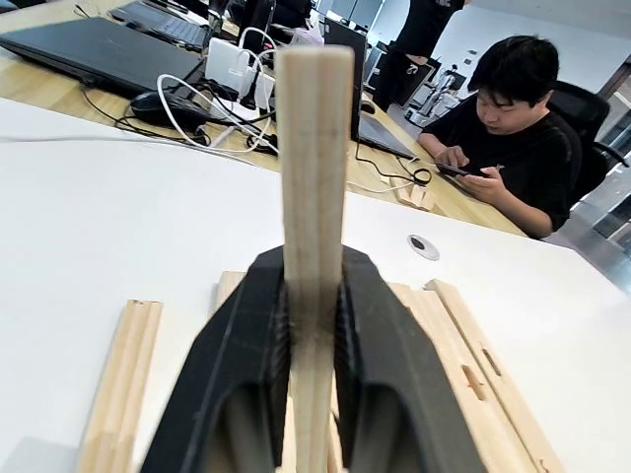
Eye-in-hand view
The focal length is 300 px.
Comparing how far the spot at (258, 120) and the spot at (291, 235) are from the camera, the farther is the spot at (258, 120).
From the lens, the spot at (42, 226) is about 23.9 centimetres away.
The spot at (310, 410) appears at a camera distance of 8.8 centimetres.
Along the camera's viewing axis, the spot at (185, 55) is 68.4 centimetres out.
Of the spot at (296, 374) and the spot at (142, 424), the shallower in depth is the spot at (296, 374).
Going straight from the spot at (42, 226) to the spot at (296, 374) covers 26.8 centimetres.
